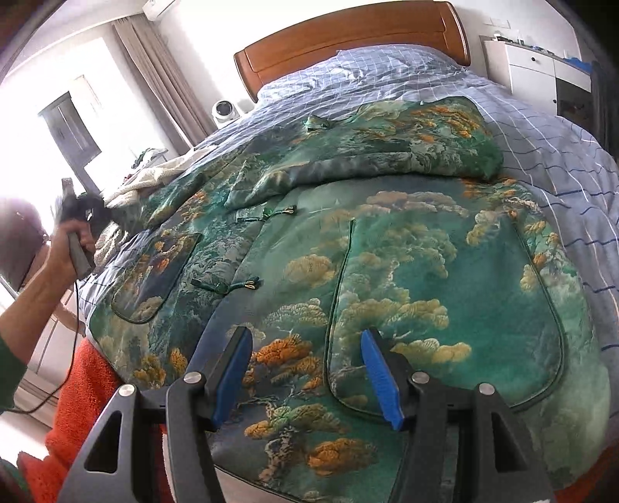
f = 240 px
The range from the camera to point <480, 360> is 83 millimetres.
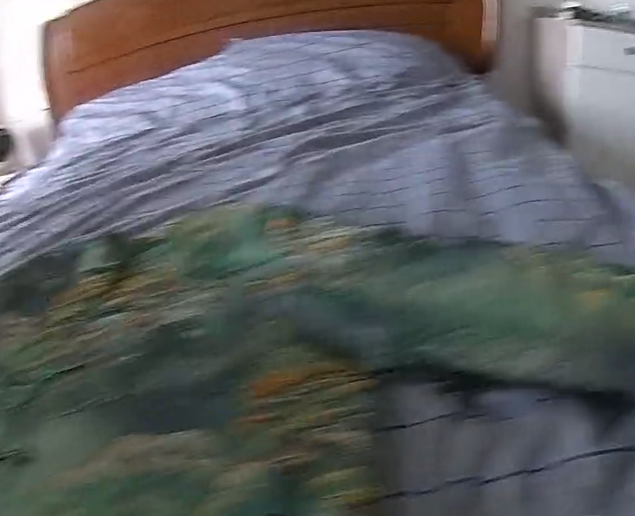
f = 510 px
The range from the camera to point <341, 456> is 244 millimetres.
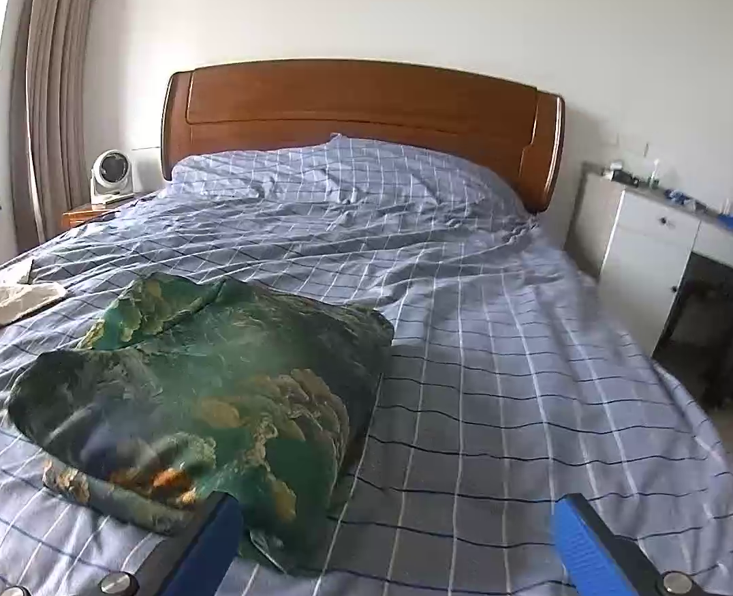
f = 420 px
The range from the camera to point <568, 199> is 1822 millimetres.
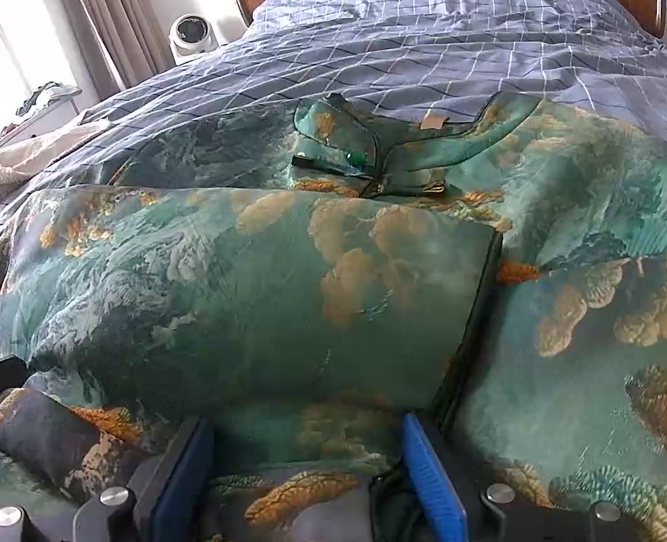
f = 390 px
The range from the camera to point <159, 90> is 649 millimetres.
